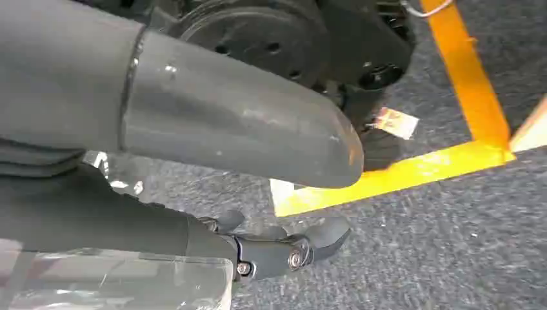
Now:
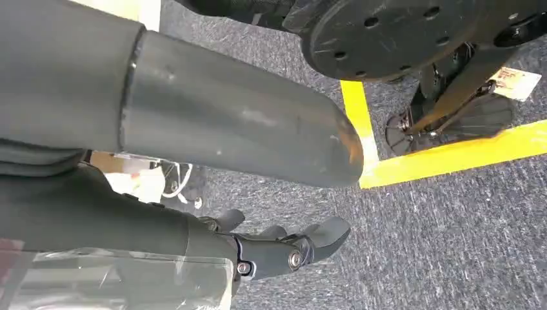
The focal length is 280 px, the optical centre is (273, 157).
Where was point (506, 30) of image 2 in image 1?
[365, 75]
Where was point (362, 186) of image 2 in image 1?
[278, 215]
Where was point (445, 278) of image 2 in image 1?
[349, 302]
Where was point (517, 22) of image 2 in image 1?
[375, 70]
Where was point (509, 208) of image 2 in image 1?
[398, 233]
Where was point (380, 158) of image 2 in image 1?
[295, 187]
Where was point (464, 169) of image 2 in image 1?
[363, 198]
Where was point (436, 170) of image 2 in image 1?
[341, 199]
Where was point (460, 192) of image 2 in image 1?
[361, 219]
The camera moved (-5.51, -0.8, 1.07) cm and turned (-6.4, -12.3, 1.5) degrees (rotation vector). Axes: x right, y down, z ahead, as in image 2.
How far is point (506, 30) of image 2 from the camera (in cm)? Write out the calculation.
In image 1: (365, 75)
Lens distortion: small
Corrected for the turn = (365, 75) rotated by (6.4, 12.3, -1.5) degrees = (441, 25)
Disparity in x = 441 - 506 = -65 px
Pixels from centre = 441 - 273 = 168 px
Depth = (focal length * move right - pixels from centre * move ahead) / disparity = (280 * (-5.51) - 168 * 1.07) / (-65) = (-1542.8 - 179.76) / (-65) = -1722.56 / (-65) = 26.5 cm
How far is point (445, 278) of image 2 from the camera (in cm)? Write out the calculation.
In image 1: (349, 302)
Lens distortion: small
Corrected for the turn = (349, 302) rotated by (6.4, 12.3, -1.5) degrees = (416, 272)
Disparity in x = 416 - 445 = -29 px
Pixels from centre = 416 - 273 = 143 px
Depth = (focal length * move right - pixels from centre * move ahead) / disparity = (280 * (-5.51) - 143 * 1.07) / (-29) = (-1542.8 - 153.01) / (-29) = -1695.81 / (-29) = 58.5 cm
